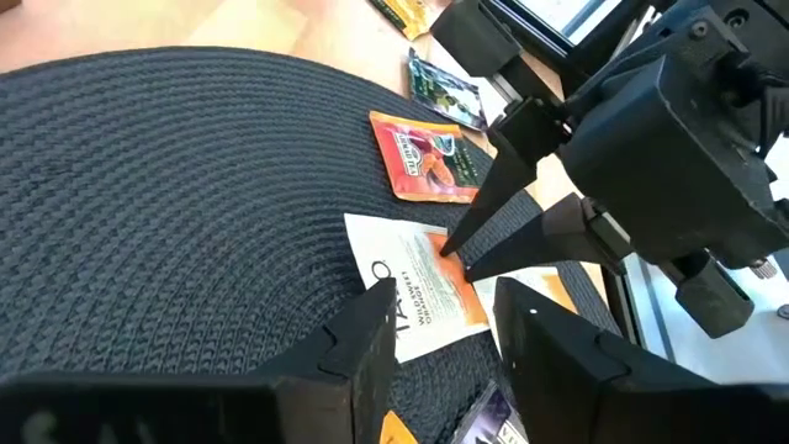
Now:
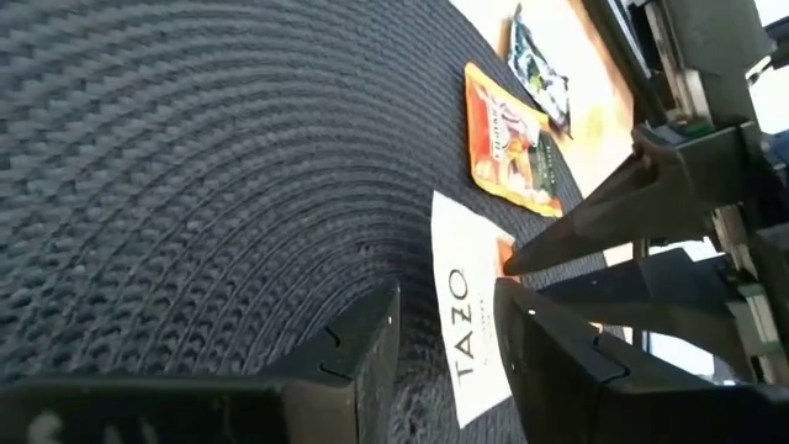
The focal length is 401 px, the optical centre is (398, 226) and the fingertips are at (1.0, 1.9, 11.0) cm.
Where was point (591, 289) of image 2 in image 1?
[505, 247]
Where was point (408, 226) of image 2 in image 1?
[346, 244]
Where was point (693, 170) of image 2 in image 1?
[511, 139]
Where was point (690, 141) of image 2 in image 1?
[506, 119]
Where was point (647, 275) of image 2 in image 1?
[544, 223]
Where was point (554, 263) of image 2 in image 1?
[466, 237]
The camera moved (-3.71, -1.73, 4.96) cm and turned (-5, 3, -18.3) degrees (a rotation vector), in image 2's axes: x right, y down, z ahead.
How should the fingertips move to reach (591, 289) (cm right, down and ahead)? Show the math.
Match in image 1: (505, 247)
Lens distortion: small
Corrected for the turn = (505, 247) rotated by (5, -3, 18.3) degrees = (476, 241)
Disparity in x = 476 - 591 = -115 px
Pixels from centre = 476 - 398 = 78 px
Depth = (focal length * move right - pixels from centre * move ahead) / disparity = (401 * (-3.71) - 78 * 4.96) / (-115) = (-1487.71 - 386.88) / (-115) = -1874.59 / (-115) = 16.3 cm
Right of the camera = (x - centre x) * depth / focal length = (591 - 398) * 16.3 / 401 = 7.8 cm
Down from the camera = (y - centre y) * depth / focal length = (289 - 226) * 16.3 / 401 = 2.6 cm
Offset = (right, down, depth) - fingertips = (7.8, 2.6, 16.3) - (1.0, 1.9, 11.0) = (6.8, 0.7, 5.3) cm
If I closed now, would that point be between the fingertips? no
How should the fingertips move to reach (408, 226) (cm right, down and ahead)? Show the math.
Match in image 1: (346, 244)
Lens distortion: small
Corrected for the turn = (346, 244) rotated by (5, -3, 18.3) degrees = (327, 189)
Disparity in x = 327 - 408 = -81 px
Pixels from centre = 327 - 398 = -71 px
Depth = (focal length * move right - pixels from centre * move ahead) / disparity = (401 * (-3.71) - (-71) * 4.96) / (-81) = (-1487.71 - (-352.16)) / (-81) = -1135.55 / (-81) = 14.0 cm
Right of the camera = (x - centre x) * depth / focal length = (408 - 398) * 14.0 / 401 = 0.3 cm
Down from the camera = (y - centre y) * depth / focal length = (226 - 226) * 14.0 / 401 = 0.0 cm
Offset = (right, down, depth) - fingertips = (0.3, 0.0, 14.0) - (1.0, 1.9, 11.0) = (-0.7, -1.9, 3.0) cm
If I closed now, would that point be between the fingertips? no
